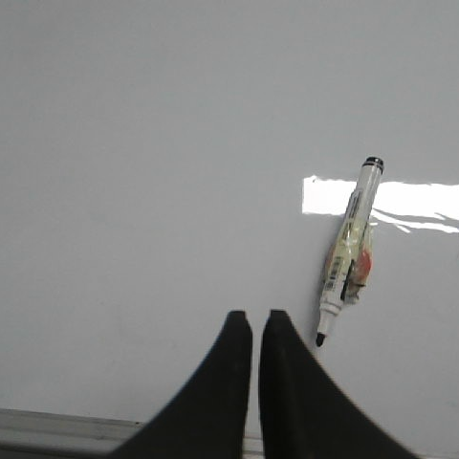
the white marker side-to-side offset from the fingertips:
right: 0.061 m
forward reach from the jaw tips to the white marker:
0.178 m
